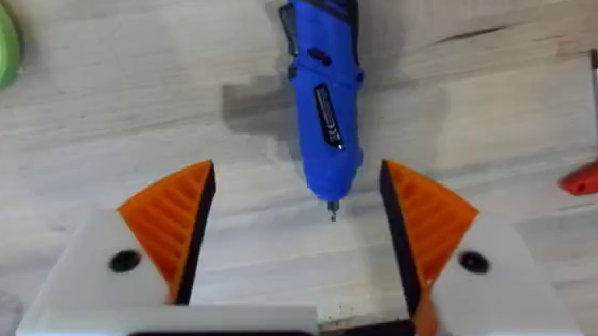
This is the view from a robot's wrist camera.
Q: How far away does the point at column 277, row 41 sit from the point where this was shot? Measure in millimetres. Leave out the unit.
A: 296
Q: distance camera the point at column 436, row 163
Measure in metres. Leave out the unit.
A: 0.342
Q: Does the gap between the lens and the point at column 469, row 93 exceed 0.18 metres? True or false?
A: True
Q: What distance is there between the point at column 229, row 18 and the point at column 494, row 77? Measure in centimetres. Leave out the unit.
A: 21.6
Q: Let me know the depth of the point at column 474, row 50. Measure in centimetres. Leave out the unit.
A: 30.5
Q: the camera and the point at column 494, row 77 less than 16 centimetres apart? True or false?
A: False
